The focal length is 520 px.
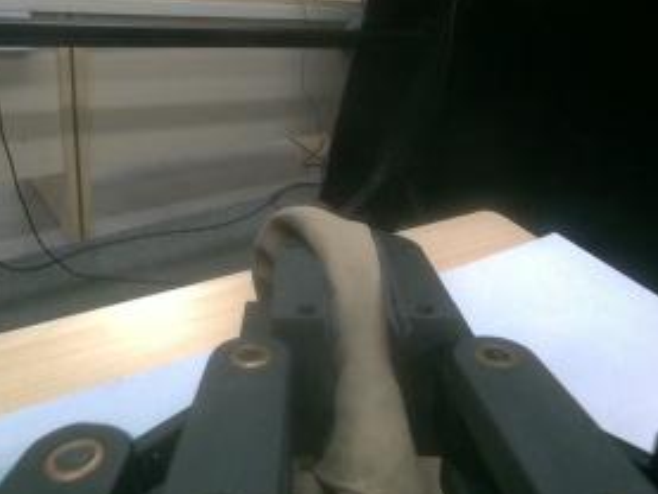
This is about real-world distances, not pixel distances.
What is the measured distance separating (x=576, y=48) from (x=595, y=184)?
0.333 m

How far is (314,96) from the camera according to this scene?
1.769m

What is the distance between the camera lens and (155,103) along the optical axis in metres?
1.415

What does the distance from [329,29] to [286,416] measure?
4.289 ft

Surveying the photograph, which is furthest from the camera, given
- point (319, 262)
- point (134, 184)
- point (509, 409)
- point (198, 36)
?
point (134, 184)

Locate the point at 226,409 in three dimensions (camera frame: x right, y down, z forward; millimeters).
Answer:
(-12, 20, 61)

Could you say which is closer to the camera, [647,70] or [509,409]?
[509,409]

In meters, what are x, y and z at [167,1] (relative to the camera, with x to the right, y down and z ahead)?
(-0.406, -0.618, 1.253)

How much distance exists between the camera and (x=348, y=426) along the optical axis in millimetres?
81

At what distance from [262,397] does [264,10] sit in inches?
61.98

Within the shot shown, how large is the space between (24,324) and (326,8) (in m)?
1.249

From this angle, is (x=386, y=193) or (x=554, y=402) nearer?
(x=554, y=402)

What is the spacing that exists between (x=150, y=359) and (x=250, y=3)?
1.273 meters

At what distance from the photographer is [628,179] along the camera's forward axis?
4.025 ft

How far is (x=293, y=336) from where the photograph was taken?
0.080 m

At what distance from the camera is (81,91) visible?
4.125ft

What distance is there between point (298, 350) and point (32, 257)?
5.001 ft

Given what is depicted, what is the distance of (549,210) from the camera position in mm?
1394

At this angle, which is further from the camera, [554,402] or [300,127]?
[300,127]

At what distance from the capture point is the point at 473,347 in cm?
7.4

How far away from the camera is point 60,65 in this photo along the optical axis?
3.892 ft

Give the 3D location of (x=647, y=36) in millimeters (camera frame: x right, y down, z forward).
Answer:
(692, -460, 1160)

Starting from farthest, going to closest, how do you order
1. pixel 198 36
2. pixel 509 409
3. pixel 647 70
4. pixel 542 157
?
pixel 542 157, pixel 647 70, pixel 198 36, pixel 509 409
